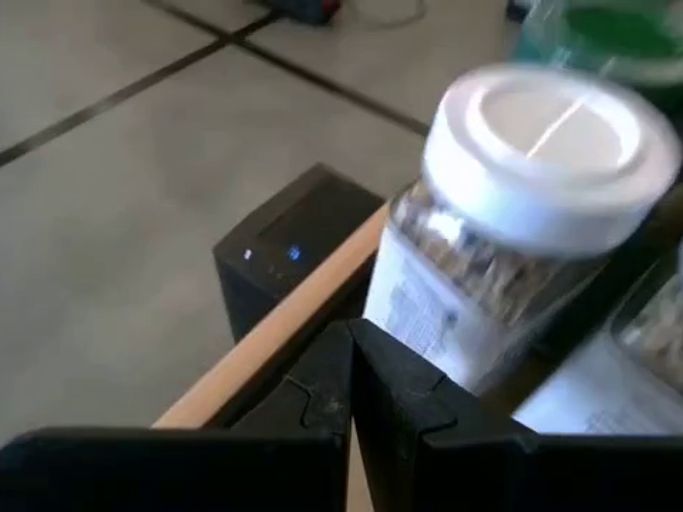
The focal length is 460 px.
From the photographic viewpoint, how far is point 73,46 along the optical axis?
186.8cm

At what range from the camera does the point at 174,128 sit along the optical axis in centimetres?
156.0

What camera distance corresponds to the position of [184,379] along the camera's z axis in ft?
3.311

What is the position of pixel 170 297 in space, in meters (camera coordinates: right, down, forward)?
(-0.439, 0.107, 1.141)

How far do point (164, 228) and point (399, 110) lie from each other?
0.939 metres

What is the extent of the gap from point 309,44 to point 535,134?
6.746ft

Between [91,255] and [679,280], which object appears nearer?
[679,280]

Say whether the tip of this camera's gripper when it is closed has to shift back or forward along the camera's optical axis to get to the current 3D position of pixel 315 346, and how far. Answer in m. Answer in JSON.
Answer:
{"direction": "back", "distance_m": 0.022}

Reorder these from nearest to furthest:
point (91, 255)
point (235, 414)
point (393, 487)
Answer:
1. point (393, 487)
2. point (235, 414)
3. point (91, 255)

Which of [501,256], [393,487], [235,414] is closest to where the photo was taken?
[393,487]

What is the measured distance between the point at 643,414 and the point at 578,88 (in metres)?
0.071

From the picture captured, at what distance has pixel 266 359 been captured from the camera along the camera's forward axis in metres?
0.205

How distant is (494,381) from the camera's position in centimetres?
13.7

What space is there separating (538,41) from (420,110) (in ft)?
5.490

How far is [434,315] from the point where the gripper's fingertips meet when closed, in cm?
2.5

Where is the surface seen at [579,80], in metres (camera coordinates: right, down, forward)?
(0.051, -0.038, 0.104)

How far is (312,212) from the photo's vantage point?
2.175 feet

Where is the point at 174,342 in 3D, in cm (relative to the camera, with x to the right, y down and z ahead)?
(-40.0, 20.6, 106.6)

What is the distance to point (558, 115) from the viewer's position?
94 mm

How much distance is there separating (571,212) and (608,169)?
11 millimetres

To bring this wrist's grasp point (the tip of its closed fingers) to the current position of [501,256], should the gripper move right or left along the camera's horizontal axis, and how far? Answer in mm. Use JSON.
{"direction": "right", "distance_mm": 32}

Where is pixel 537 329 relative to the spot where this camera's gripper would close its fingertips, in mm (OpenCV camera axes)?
(47, -2, 7)

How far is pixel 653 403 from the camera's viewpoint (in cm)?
10.0

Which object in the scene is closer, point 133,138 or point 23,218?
point 23,218

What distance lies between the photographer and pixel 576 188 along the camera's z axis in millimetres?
85

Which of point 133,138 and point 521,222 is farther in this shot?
point 133,138

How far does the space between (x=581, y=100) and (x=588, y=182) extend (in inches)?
0.93
